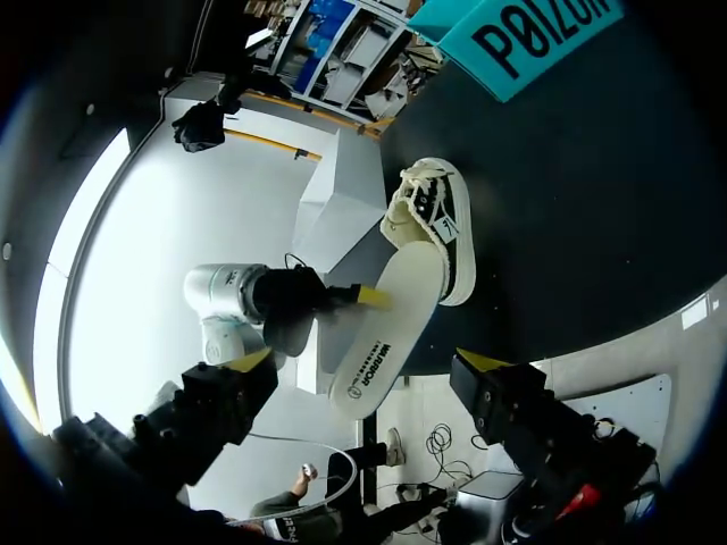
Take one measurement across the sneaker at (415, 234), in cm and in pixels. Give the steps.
True size ~ 12.5 cm
Opposite edges: (386, 237), (470, 229)
Size in the image = sqrt((470 - 386)**2 + (237 - 229)**2) = 84 px
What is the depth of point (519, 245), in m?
0.249
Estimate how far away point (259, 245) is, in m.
1.582
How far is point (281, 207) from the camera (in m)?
1.728
